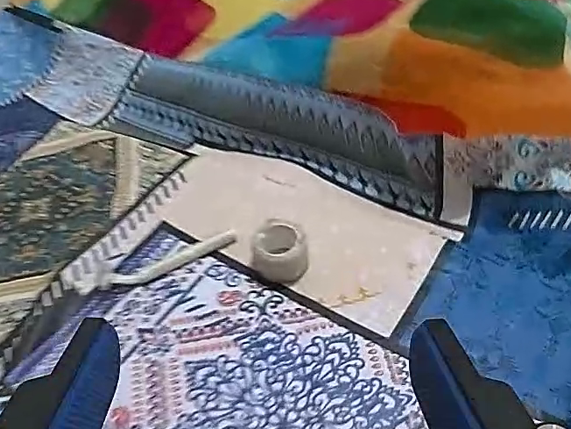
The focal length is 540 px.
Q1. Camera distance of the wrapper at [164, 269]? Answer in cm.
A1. Maybe 37.3 centimeters.

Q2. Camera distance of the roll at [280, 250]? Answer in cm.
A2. Maybe 37.8 centimeters.

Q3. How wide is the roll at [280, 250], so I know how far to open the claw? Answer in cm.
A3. I'd estimate 3.8 centimeters.

